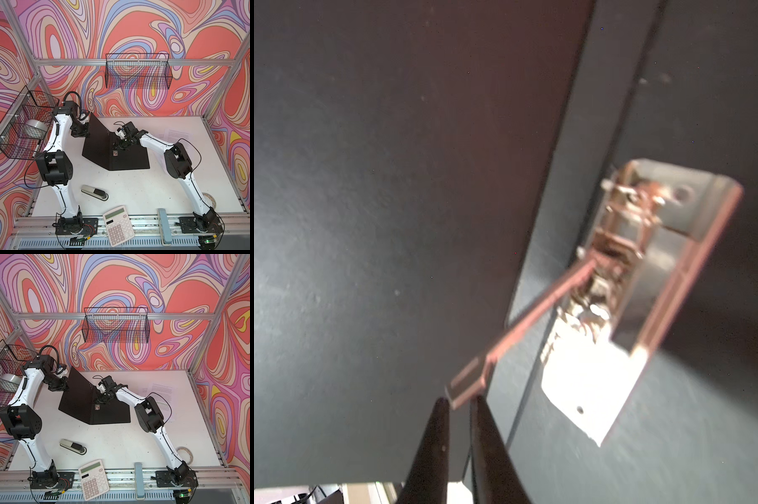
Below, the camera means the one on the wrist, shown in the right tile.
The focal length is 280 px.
Please determine how far apart the clip lever @ x=530, y=318 and point x=397, y=141 are. A rough figure will do.
Approx. 8 centimetres
For this image, is point x=641, y=230 less than 4.2 centimetres away from the camera?
No
i need the depth for the clip lever @ x=530, y=318
A rough figure will do.
Approx. 12 centimetres
What's the depth of point x=719, y=276 in this frame? A rough figure will do.
Approx. 9 centimetres
How far into the scene is point x=673, y=339, counting from the camera? A rough figure will do.
Approx. 10 centimetres
